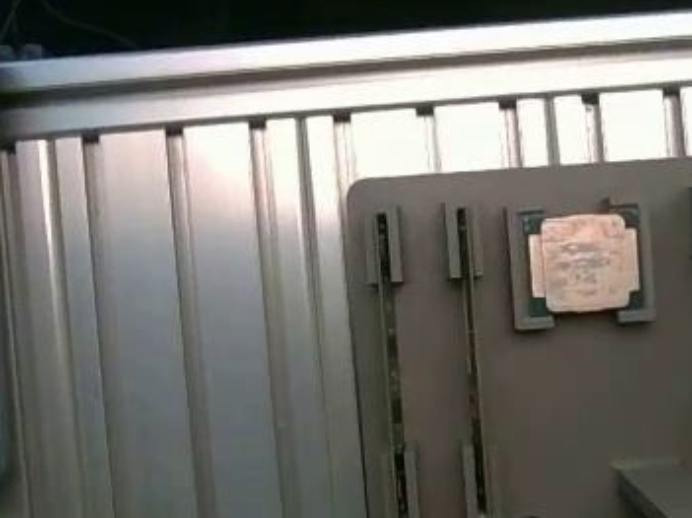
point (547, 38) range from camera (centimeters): 36.6
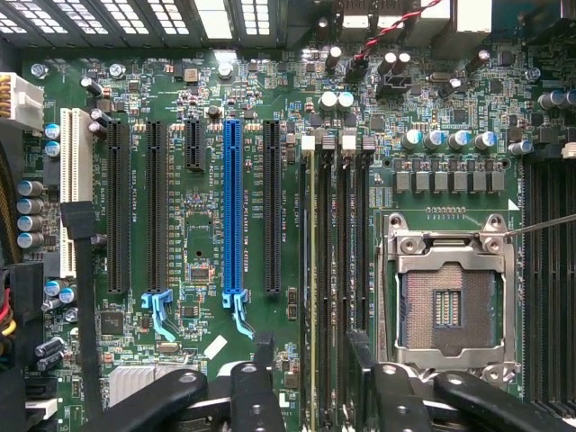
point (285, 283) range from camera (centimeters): 19.4
